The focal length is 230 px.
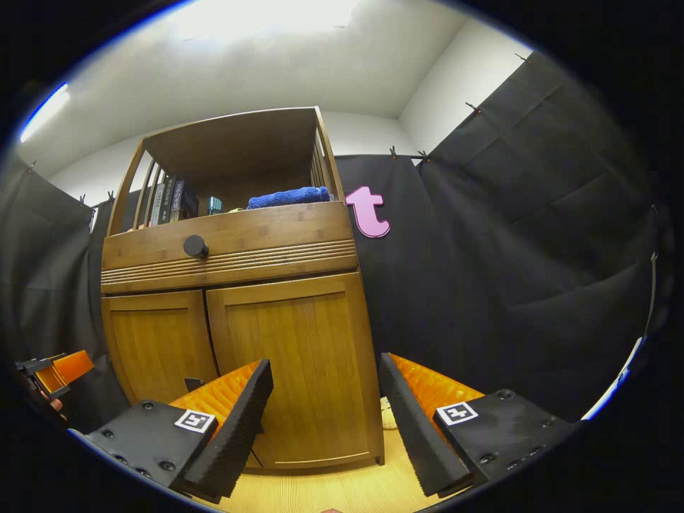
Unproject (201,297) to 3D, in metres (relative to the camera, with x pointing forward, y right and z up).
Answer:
(0.319, -0.230, -0.077)

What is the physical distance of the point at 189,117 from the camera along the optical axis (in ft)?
5.416

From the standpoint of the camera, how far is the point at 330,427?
0.306m

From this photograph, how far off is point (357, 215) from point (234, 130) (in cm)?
69.2

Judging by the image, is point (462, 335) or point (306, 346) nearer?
point (306, 346)

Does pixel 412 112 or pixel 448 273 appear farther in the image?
pixel 412 112

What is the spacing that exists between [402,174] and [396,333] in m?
0.996

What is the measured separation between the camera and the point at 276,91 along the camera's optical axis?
164.8 cm

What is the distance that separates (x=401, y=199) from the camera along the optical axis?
118.8cm

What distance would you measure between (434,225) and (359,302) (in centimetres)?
99.8

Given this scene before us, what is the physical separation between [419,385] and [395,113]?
2.850 meters

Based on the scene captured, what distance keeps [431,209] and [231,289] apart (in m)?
1.177

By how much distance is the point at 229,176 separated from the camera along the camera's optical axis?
0.818 metres

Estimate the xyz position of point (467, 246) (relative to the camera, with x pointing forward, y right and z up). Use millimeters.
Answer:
(979, 609, 55)

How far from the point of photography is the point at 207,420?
0.054 metres

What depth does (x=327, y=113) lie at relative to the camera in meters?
1.981

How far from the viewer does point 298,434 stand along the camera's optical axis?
11.52 inches

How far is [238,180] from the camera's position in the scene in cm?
84.0

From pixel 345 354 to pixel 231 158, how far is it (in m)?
0.817

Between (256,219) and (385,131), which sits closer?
(256,219)

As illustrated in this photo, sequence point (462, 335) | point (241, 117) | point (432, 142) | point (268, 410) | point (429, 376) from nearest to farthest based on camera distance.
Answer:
point (429, 376) < point (268, 410) < point (241, 117) < point (462, 335) < point (432, 142)

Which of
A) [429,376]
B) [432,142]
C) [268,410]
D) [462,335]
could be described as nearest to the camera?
[429,376]

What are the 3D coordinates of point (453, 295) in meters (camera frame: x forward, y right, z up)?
(1.050, 0.574, -0.218)
